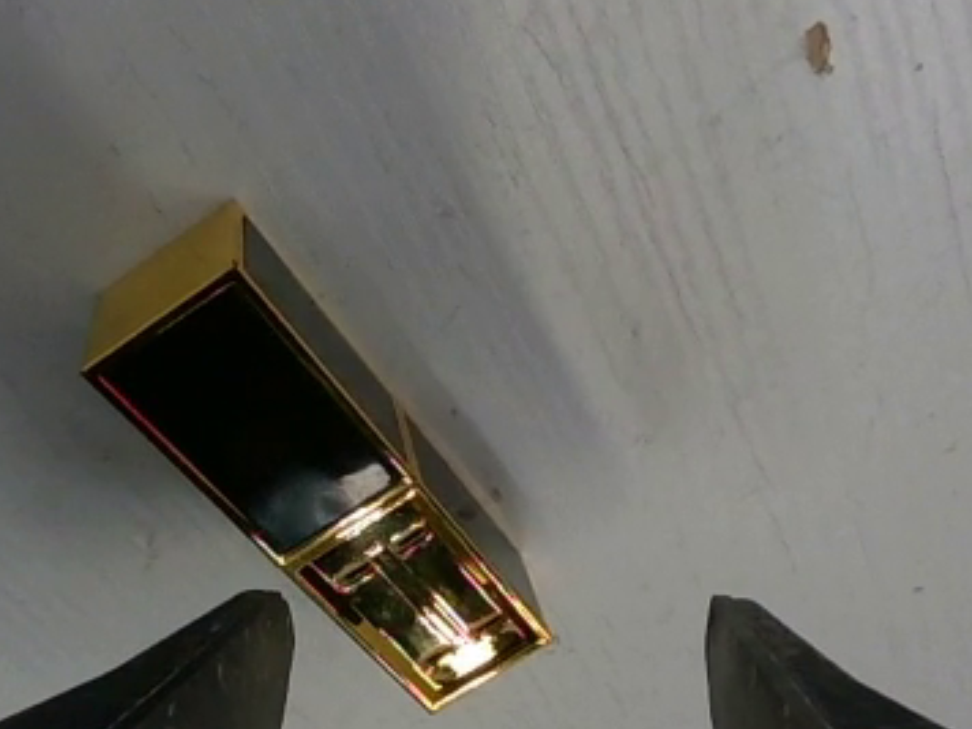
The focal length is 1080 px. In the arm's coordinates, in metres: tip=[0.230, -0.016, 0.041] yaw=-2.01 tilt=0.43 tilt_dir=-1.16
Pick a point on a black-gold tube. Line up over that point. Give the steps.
Black-gold tube: at (312, 454)
Spot straight below the gripper: (482, 593)
Gap right in the image ≈ -0.021 m
Gap up in the image ≈ 0.026 m
Image right, in the arm's axes = (cos(yaw), sin(yaw)) = (cos(-2.01), sin(-2.01)) = (-0.425, -0.905)
Image up, in the arm's axes = (-sin(yaw), cos(yaw)) = (0.905, -0.425)
Move = gap right × image right + gap up × image up = -0.021 × (-0.425, -0.905) + 0.026 × (0.905, -0.425) = (0.032, 0.008) m
Goal = tip + move = (0.230, -0.016) + (0.032, 0.008) = (0.262, -0.008) m
Distance to move = √(0.032² + 0.008²) = 0.033 m
Already lined up (within 0.02 m)? 0.033 ≥ 0.02, so no
